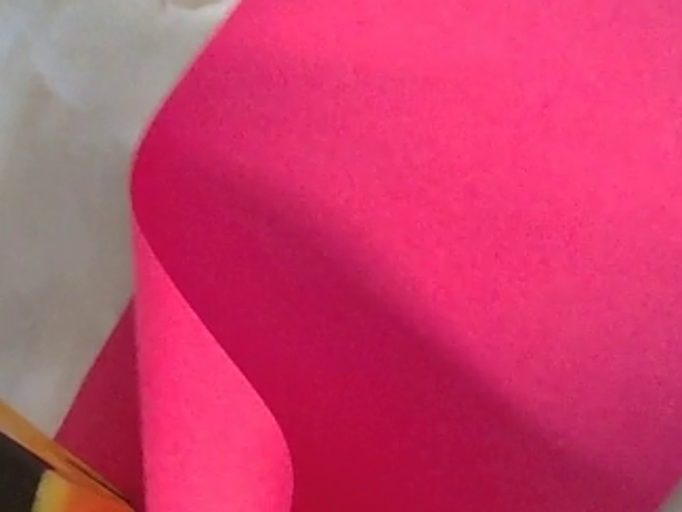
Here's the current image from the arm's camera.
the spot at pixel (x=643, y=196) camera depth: 12 cm.
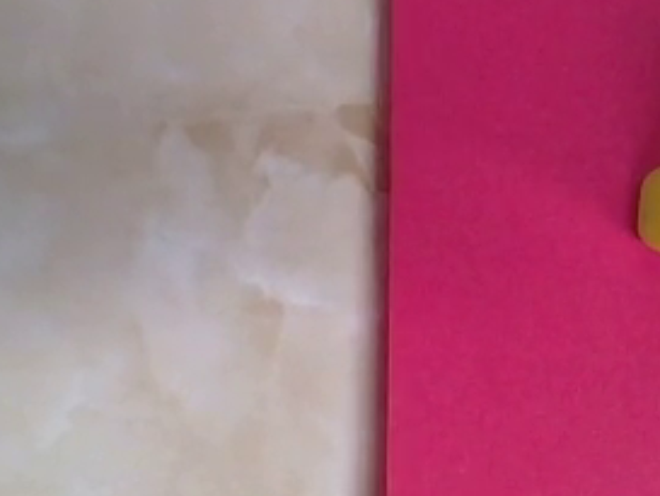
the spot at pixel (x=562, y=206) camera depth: 21 cm.
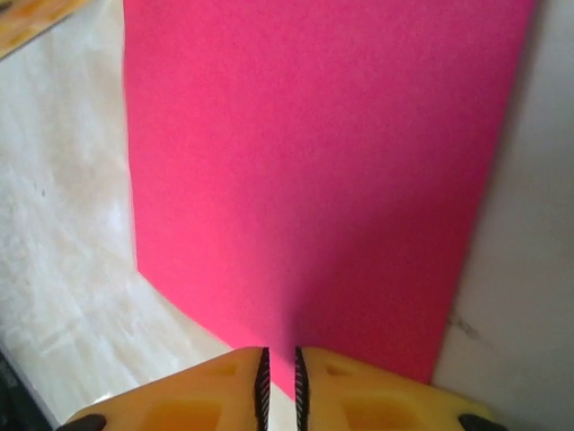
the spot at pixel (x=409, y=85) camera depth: 6 cm.
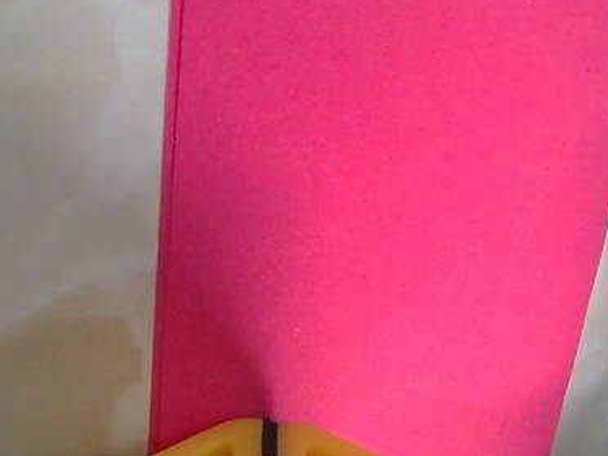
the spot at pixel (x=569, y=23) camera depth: 11 cm.
